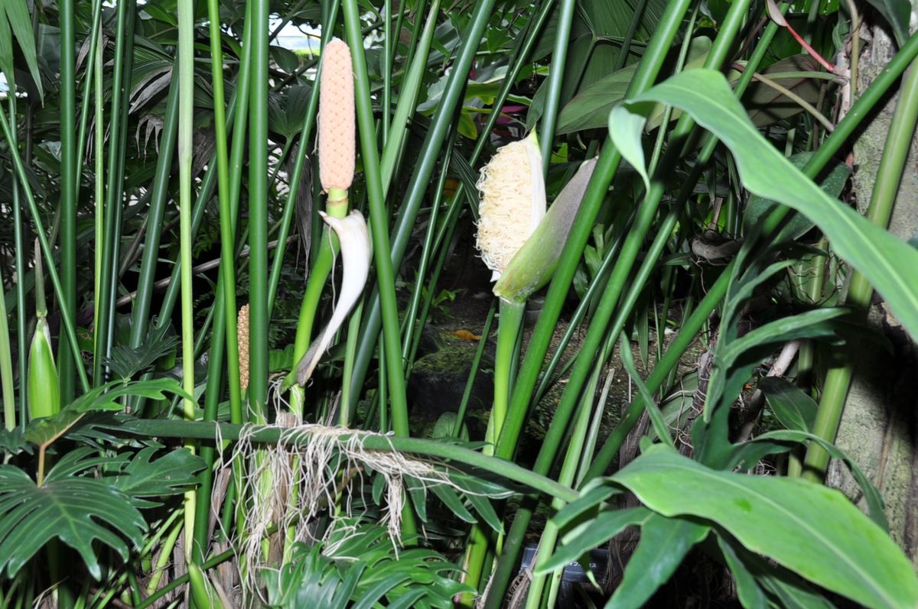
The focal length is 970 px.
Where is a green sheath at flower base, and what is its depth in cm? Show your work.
Location: (41, 357)
Endpoints: (36, 242), (43, 415)
Apparent size = sqrt((43 - 36)**2 + (415 - 242)**2) = 173 px
Physical size ~ 16.5 cm
Depth = focal length * physical size / apparent size = 970 * 16.5 / 173 = 92.5 cm
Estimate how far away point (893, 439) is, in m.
0.85
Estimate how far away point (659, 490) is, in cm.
57.7
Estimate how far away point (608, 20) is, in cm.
128.6
